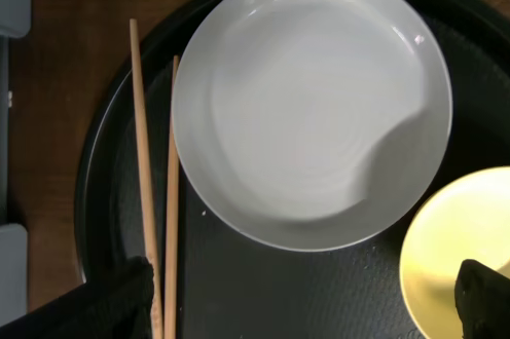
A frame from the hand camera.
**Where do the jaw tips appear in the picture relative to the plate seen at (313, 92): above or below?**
Below.

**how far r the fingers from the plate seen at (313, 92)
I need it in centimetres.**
16.4 cm.

